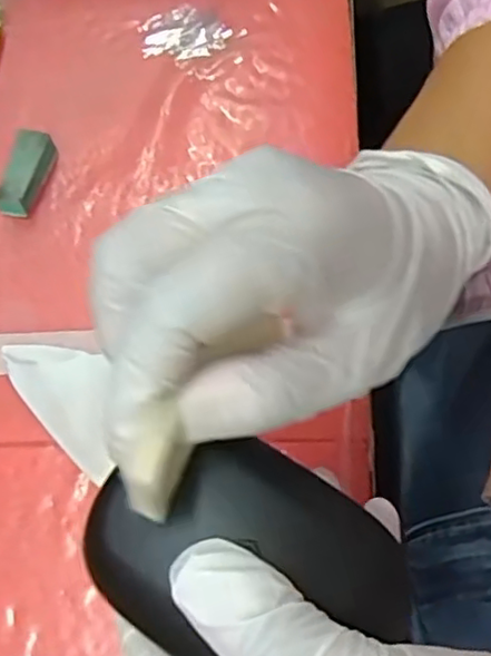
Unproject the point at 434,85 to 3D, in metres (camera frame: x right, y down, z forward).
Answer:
(0.079, -0.101, 0.287)

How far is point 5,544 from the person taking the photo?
0.935 feet

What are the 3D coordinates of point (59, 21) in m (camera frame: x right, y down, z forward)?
(-0.101, -0.167, 0.387)

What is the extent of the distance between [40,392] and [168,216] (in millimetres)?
159

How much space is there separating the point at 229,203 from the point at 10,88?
9.66 inches

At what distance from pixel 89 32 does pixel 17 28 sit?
1.59 inches

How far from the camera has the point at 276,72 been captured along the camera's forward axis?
0.364 meters

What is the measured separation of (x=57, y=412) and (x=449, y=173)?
7.32 inches

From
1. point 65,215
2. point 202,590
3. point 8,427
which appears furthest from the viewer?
point 65,215

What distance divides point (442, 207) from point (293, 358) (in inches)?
2.80

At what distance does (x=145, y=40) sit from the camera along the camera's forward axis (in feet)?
1.223

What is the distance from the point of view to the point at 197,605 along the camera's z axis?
15.6 cm

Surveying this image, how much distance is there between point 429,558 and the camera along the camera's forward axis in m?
0.338

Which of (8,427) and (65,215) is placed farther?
(65,215)

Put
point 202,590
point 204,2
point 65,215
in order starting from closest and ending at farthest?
point 202,590 → point 65,215 → point 204,2

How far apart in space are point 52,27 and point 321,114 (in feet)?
0.514

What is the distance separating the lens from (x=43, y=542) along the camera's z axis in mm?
284

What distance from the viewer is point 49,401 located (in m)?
0.301

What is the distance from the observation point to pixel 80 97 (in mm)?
362

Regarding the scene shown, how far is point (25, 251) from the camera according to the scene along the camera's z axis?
1.095 feet

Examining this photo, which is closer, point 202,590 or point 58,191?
point 202,590

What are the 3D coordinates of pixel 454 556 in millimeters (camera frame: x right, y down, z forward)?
(100, 109, 325)
